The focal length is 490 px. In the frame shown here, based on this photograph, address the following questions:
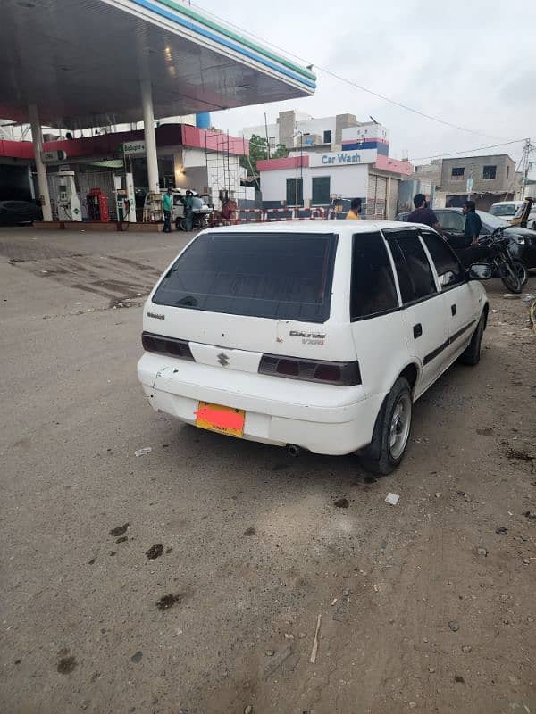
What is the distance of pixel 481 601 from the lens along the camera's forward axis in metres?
2.27

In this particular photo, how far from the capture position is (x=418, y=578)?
7.95 ft

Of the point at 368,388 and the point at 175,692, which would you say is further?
the point at 368,388

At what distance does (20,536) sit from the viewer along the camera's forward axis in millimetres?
2777

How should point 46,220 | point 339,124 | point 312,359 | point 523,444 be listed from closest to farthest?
point 312,359, point 523,444, point 46,220, point 339,124

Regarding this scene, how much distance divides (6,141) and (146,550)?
34.6 meters

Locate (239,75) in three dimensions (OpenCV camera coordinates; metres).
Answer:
(-1.14, -11.39, 19.88)

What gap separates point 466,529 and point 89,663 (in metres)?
2.02

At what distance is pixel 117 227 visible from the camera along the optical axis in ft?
68.1

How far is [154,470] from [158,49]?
58.7 feet

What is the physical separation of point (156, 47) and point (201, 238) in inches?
653

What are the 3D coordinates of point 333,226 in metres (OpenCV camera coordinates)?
(0.43, -0.85, 3.19)

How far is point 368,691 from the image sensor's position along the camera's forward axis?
1875mm

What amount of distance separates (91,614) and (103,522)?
0.70 metres

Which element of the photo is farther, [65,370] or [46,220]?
[46,220]

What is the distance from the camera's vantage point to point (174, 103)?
84.2 ft

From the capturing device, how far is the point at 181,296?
11.1 feet

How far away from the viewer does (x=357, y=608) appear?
2260 millimetres

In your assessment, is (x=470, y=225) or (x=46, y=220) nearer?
(x=470, y=225)

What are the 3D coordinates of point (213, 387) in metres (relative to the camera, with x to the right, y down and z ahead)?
(-0.33, 0.19, 3.04)

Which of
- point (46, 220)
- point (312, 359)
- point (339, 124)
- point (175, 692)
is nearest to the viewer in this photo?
point (175, 692)

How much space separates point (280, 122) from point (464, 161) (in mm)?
27571

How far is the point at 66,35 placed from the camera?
15555 mm
